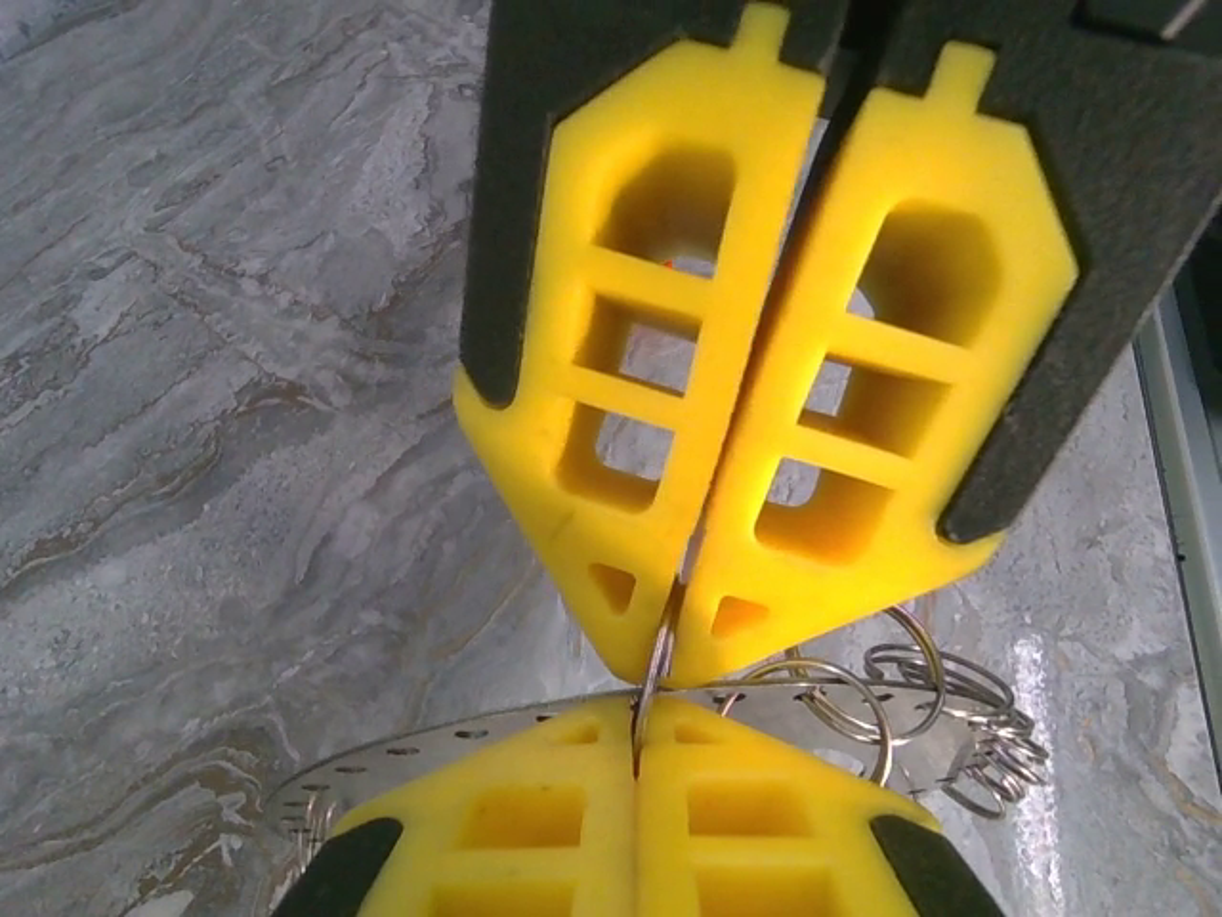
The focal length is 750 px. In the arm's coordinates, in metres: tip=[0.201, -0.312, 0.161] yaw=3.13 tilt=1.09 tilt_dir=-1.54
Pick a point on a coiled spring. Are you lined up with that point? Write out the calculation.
Coiled spring: at (1001, 751)
Going straight down, the gripper lands at: (630, 741)
Error right in the image ≈ 0.096 m
Error up in the image ≈ 0.033 m
Image right, in the arm's axes = (cos(yaw), sin(yaw)) = (cos(3.13), sin(3.13)) = (-1.000, 0.012)
Image up, in the arm's axes = (-sin(yaw), cos(yaw)) = (-0.012, -1.000)
Move = error right * image right + error up * image up = 0.096 * (-1.000, 0.012) + 0.033 * (-0.012, -1.000) = (-0.096, -0.032) m
New position = tip + move = (0.201, -0.312) + (-0.096, -0.032) = (0.105, -0.344) m
Distance to move = sqrt((-0.096)^2 + (-0.032)^2) = 0.101 m
Lined up (within 0.02 m)? 0.101 >= 0.02, so no
